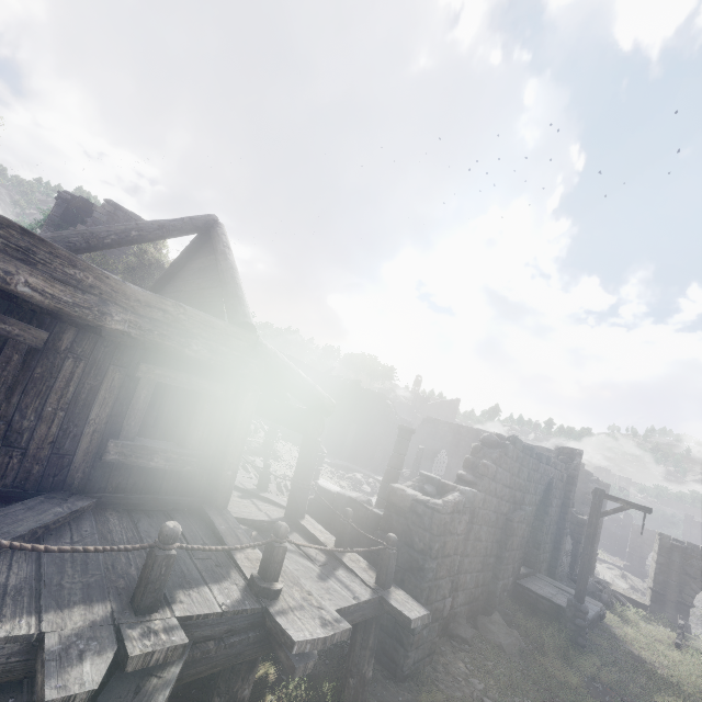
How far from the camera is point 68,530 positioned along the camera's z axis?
3932 mm

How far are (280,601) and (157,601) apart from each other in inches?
58.5

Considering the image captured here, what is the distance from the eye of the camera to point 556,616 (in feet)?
40.6

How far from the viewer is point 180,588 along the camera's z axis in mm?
3758

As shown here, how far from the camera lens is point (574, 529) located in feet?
69.5

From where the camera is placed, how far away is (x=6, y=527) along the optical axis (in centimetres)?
345

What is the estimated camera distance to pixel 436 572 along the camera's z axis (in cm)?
708

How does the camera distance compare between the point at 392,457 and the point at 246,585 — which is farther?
the point at 392,457

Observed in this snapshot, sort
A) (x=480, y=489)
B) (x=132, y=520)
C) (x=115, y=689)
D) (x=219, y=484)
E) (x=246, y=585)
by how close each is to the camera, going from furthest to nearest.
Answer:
(x=480, y=489), (x=219, y=484), (x=132, y=520), (x=246, y=585), (x=115, y=689)

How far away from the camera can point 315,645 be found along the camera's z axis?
380cm

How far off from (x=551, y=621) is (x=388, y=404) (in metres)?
21.6

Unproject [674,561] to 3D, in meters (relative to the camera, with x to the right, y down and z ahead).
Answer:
(22.10, 14.37, 24.02)

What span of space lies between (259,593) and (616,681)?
10735 mm

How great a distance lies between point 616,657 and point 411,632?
31.8 ft

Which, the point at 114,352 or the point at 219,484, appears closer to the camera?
the point at 114,352

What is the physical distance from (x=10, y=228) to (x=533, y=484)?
50.5 ft

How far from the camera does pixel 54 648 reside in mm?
2561

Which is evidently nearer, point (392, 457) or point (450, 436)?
point (392, 457)

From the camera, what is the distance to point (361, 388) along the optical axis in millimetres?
35844

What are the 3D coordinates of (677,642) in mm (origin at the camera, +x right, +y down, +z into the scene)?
(13771, 12290, 14812)

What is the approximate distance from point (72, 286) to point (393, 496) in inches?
273

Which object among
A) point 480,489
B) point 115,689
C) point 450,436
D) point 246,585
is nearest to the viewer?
point 115,689

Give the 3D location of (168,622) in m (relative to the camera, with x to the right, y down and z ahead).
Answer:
(-1.68, 2.49, 3.22)
